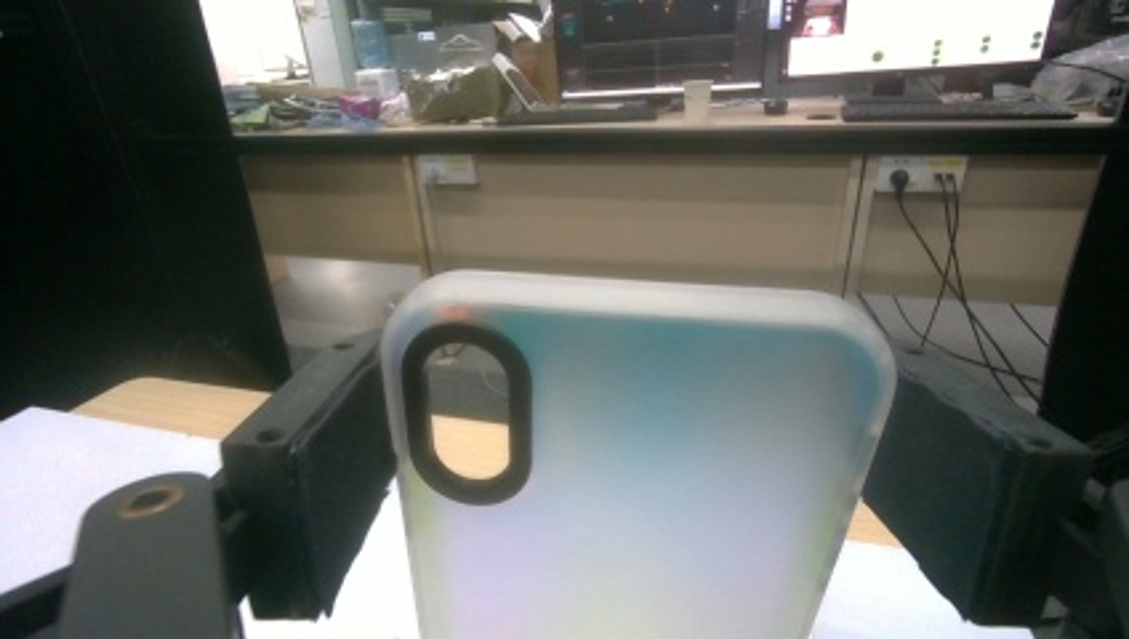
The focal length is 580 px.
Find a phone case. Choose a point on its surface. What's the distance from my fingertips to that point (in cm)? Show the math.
Where the fingertips would meet: at (610, 354), depth ≈ 11.2 cm
Phone case: at (640, 461), depth ≈ 7.6 cm
Forward = object depth − fingertip depth = 7.6 − 11.2 = -3.6 cm
Right of the fingertips ≈ 0.1 cm
Down from the fingertips ≈ 1.2 cm
Straight-line distance = √(forward² + right² + down²) = √((-3.6)² + 0.1² + 1.2²) = 3.8 cm
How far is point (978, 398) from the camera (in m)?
0.075
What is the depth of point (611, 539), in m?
0.082
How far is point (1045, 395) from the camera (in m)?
1.093
